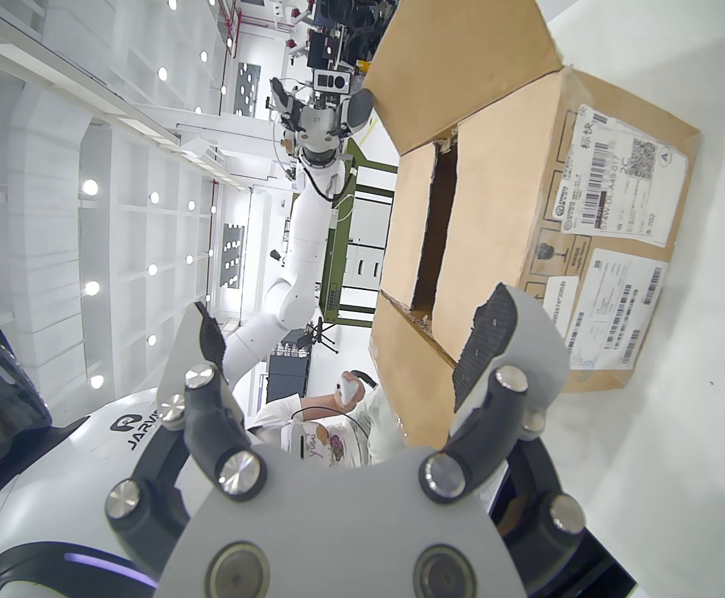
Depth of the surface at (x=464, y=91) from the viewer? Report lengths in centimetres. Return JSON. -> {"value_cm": 24.4}
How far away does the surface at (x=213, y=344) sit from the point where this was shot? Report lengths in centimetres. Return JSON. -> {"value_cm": 9.5}
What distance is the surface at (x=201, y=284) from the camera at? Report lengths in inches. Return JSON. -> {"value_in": 274.5}
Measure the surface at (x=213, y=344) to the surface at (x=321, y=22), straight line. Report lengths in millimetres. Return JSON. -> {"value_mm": 4882}
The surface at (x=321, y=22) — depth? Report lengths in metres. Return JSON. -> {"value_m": 3.389}
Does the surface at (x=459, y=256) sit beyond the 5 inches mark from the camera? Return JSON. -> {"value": true}
